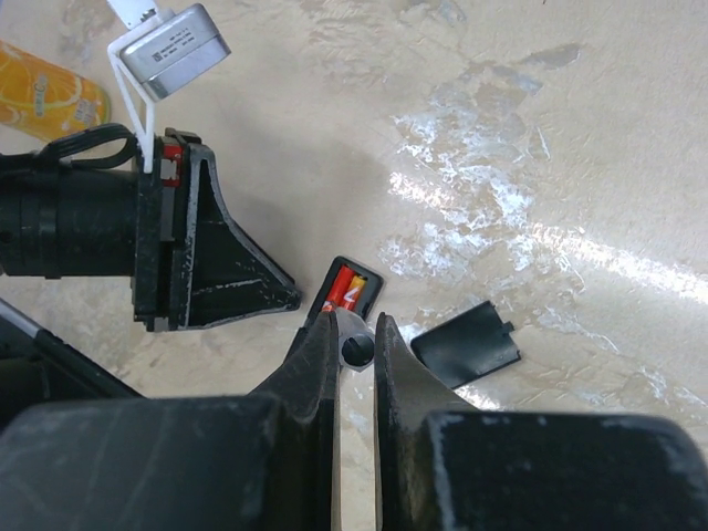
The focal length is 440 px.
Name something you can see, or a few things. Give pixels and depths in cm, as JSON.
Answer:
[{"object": "screwdriver handle", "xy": [356, 351], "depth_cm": 12.7}]

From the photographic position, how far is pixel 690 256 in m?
0.23

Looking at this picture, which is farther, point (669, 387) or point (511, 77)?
point (511, 77)

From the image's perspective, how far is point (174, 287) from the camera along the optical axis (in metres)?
0.23

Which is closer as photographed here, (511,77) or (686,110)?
(686,110)

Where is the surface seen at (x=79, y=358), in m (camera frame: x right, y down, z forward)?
(-0.251, 0.077, 0.382)

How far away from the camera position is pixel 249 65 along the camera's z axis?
1.106 ft

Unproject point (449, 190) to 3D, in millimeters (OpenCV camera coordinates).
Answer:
(55, -51, 275)

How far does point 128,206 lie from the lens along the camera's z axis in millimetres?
210

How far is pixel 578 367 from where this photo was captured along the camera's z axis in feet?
0.80

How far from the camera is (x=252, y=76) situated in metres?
0.34

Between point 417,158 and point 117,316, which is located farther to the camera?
point 117,316

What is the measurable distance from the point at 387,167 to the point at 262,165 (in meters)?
0.10

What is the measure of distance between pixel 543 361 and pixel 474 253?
0.07 meters

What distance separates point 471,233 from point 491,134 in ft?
0.21

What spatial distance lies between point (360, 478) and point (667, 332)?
0.20 metres

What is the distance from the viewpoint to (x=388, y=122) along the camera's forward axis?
0.960 ft

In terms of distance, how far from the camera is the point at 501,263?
0.26 meters
